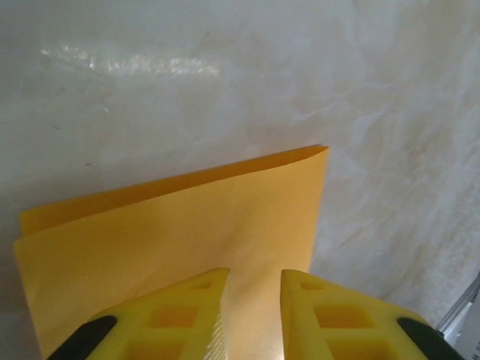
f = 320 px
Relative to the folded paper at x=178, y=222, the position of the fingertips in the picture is lower.
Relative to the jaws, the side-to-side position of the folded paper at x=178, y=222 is 2.1 centimetres to the left.
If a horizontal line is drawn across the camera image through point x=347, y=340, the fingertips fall above it.
